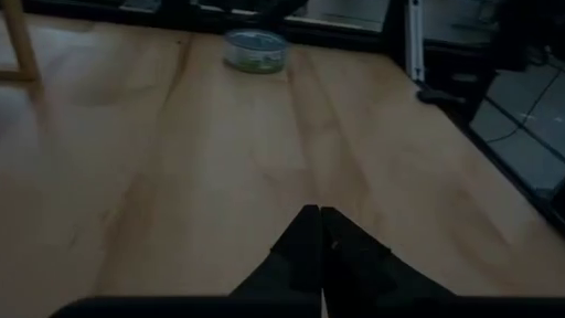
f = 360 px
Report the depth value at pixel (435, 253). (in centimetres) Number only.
24.7
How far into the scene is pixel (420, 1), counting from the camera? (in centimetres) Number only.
57.4
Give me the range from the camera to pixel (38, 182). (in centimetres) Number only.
25.2
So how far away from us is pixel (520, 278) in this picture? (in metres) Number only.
0.238
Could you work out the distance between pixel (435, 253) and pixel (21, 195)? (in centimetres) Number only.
28.5
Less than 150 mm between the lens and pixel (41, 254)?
No
